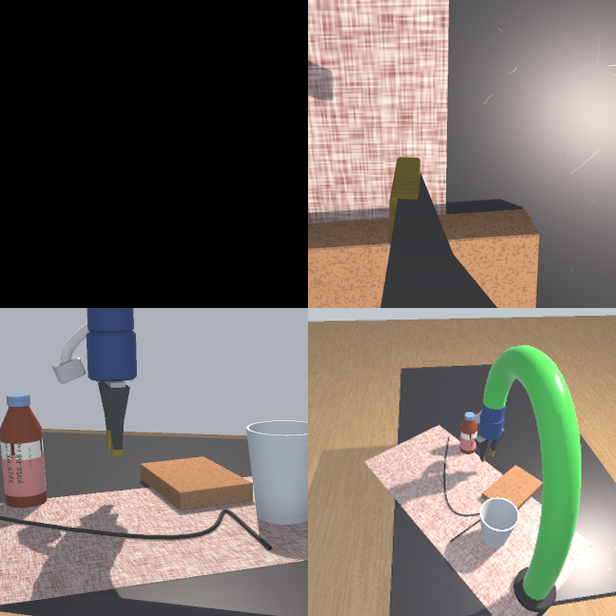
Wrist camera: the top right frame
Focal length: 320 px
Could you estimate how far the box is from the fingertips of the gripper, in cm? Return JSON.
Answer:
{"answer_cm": 7.8}
